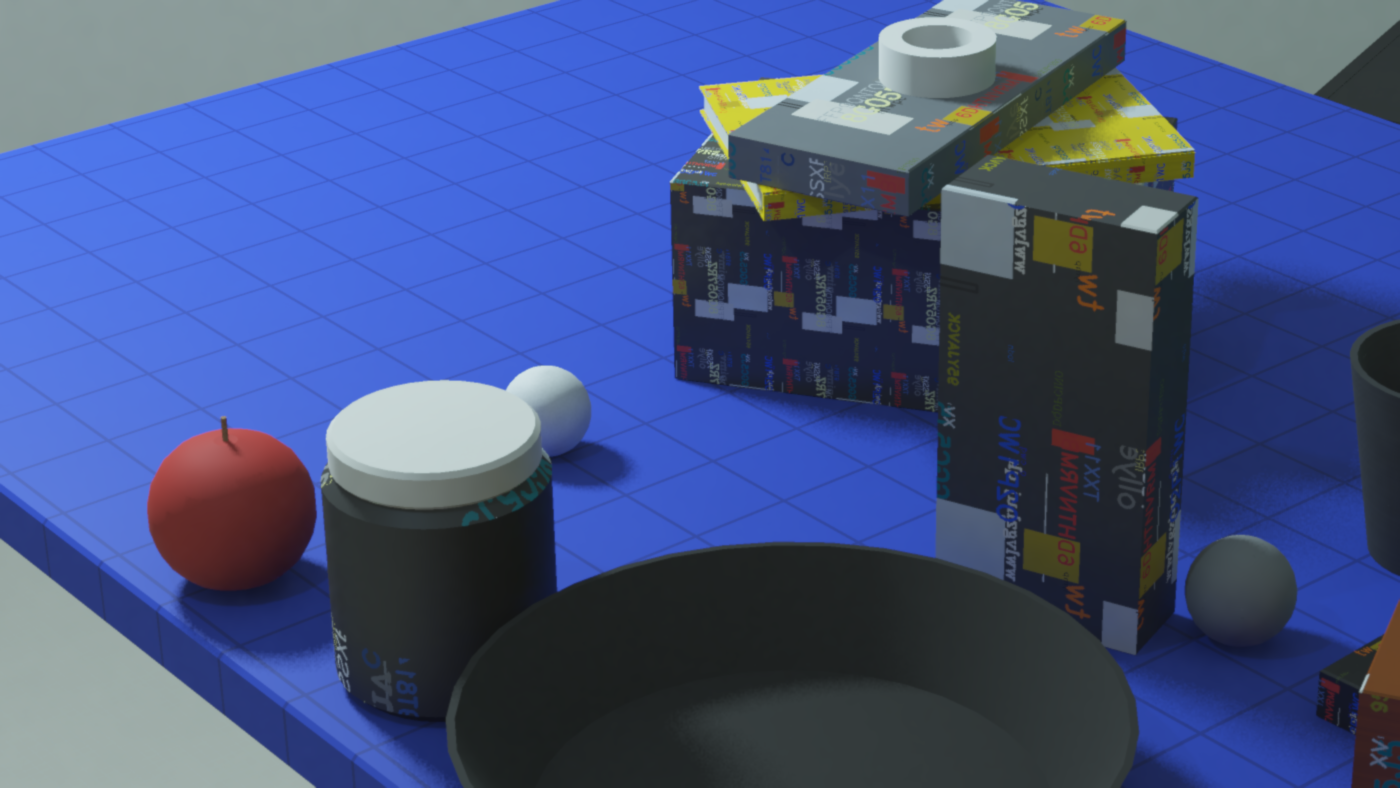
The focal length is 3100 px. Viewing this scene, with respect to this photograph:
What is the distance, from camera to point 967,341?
1.175 m

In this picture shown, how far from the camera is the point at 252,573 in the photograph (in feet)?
4.026

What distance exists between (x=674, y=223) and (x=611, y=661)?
0.928ft

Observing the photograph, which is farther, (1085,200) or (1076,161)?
(1076,161)

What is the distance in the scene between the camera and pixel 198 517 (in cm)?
121.4

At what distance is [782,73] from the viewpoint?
5.804 feet

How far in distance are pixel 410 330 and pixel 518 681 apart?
374mm

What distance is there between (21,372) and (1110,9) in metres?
2.896

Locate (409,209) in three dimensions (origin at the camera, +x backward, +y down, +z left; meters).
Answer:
(-1.601, -0.095, 0.150)

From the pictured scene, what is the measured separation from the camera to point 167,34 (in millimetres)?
3850

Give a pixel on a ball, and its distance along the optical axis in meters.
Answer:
(1240, 591), 1.172 meters

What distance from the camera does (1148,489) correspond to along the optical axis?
1.164 m

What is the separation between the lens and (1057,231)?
1.135 metres

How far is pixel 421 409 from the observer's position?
45.58 inches

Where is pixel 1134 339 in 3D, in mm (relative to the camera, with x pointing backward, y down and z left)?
(-1136, -20, -159)

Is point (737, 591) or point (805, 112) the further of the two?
point (805, 112)

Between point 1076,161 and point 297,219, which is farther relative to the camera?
point 297,219

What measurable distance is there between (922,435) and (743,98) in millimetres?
184

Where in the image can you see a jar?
(432, 536)
